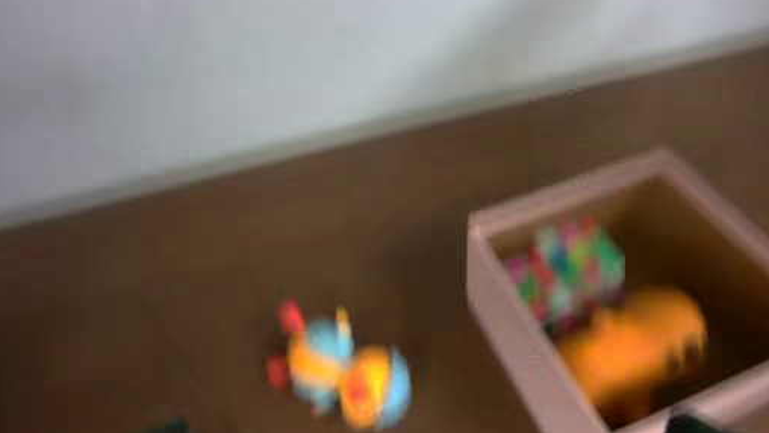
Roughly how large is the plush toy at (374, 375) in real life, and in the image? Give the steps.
Actual size ≈ 6.1 cm
Edges: (374, 347), (374, 427)
Size in the image = 427 - 347 = 80 px
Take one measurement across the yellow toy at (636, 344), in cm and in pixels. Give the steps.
Actual size ≈ 5.9 cm
Edges: (619, 309), (657, 384)
Size in the image = √((657 - 619)² + (384 - 309)²) = 84 px
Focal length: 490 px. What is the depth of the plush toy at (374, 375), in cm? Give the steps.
Distance from the camera = focal length × actual size / size in the image = 490 × 6.1 / 80 = 37.4 cm
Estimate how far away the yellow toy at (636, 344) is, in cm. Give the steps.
Distance from the camera = focal length × actual size / size in the image = 490 × 5.9 / 84 = 34.4 cm
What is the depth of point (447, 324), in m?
0.441
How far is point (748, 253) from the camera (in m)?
0.365
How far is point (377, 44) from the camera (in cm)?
54.3
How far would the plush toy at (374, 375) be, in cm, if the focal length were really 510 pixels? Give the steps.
Distance from the camera = focal length × actual size / size in the image = 510 × 6.1 / 80 = 38.9 cm
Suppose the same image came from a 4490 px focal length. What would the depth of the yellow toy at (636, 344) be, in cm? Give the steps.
Distance from the camera = focal length × actual size / size in the image = 4490 × 5.9 / 84 = 315.4 cm
